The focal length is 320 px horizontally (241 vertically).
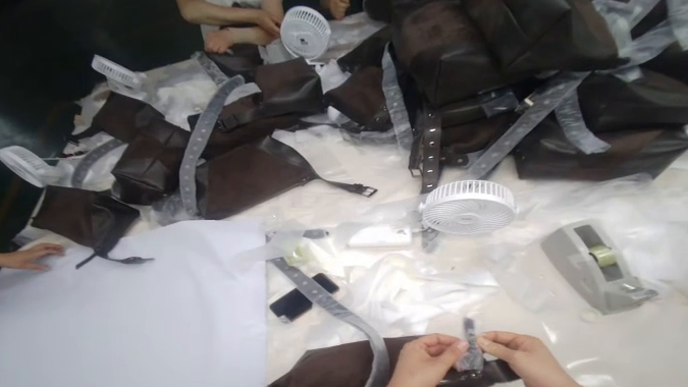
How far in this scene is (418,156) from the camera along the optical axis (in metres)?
0.827

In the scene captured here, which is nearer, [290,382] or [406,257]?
[290,382]

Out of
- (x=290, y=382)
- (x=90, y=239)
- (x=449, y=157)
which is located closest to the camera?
(x=290, y=382)

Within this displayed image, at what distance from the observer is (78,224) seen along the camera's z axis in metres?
0.973

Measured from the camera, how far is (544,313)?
0.543 meters

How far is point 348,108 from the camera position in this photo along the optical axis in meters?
1.065

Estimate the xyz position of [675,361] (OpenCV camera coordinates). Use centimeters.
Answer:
(54.8, 35.9, 44.0)

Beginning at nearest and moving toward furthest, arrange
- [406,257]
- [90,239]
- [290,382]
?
[290,382]
[406,257]
[90,239]

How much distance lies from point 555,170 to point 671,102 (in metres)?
0.228

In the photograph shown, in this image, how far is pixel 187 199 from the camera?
933mm

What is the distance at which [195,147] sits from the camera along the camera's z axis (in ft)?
3.255

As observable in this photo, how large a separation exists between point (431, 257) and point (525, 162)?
357 mm

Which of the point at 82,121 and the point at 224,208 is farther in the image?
the point at 82,121

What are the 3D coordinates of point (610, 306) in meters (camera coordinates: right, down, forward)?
(0.474, 0.261, 0.511)

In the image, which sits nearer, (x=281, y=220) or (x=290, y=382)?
(x=290, y=382)

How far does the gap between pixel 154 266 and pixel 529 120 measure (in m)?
1.022

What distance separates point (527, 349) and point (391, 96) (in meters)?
0.828

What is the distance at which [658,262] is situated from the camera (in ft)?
1.832

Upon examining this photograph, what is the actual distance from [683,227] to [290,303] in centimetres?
79.9

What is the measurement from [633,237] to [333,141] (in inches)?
32.17

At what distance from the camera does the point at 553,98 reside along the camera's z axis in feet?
2.556

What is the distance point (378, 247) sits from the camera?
0.728 meters

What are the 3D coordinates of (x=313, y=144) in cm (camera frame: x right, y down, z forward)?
(-9.2, -18.3, 107.3)
